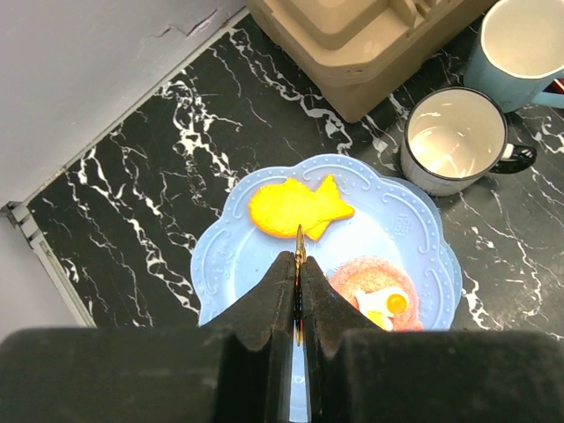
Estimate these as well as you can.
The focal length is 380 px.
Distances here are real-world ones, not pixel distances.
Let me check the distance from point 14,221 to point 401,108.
~0.556m
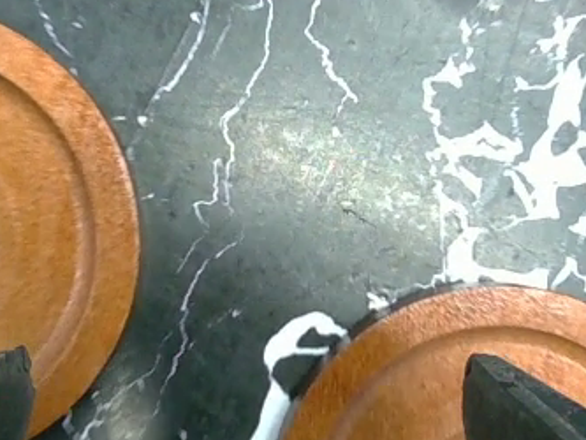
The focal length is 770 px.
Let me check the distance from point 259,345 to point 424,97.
~0.075m
